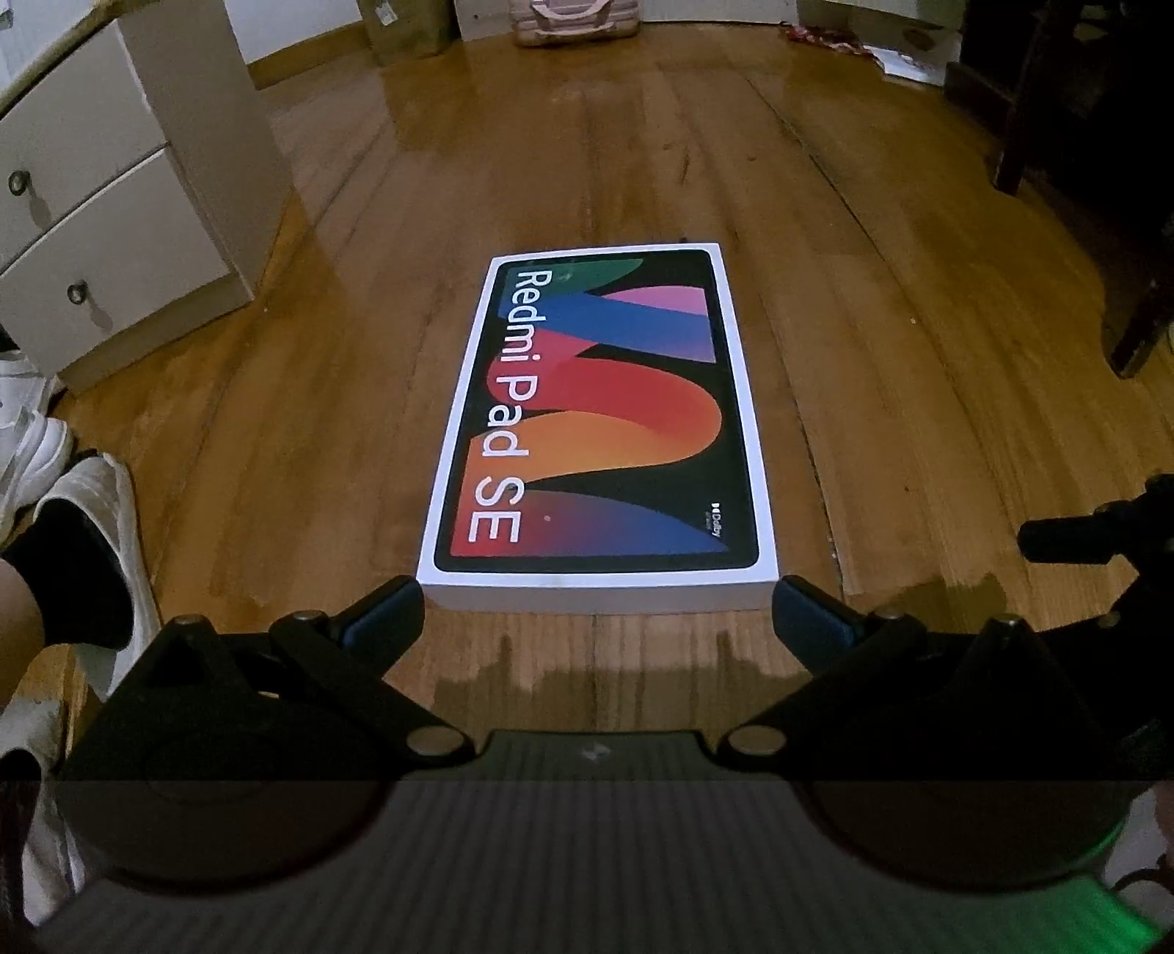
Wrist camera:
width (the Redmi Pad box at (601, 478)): 168mm.
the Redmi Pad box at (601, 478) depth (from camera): 271mm.
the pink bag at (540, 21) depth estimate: 846mm.
